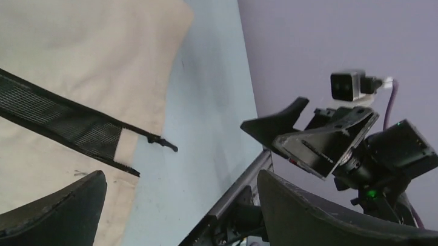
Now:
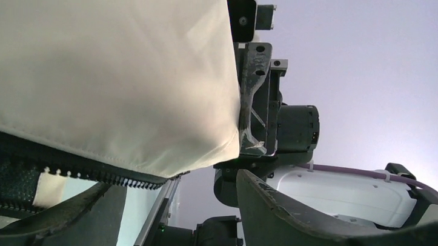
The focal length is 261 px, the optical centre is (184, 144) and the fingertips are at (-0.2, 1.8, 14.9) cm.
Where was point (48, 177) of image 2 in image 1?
[128, 140]
